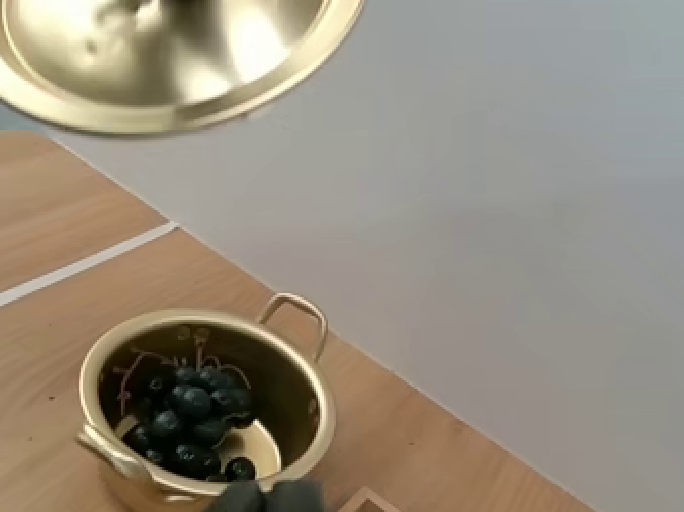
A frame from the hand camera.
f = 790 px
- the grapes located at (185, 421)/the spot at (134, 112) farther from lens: grapes located at (185, 421)
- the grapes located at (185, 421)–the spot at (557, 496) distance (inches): 12.3
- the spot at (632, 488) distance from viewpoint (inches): 23.3
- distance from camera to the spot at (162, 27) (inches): 12.7
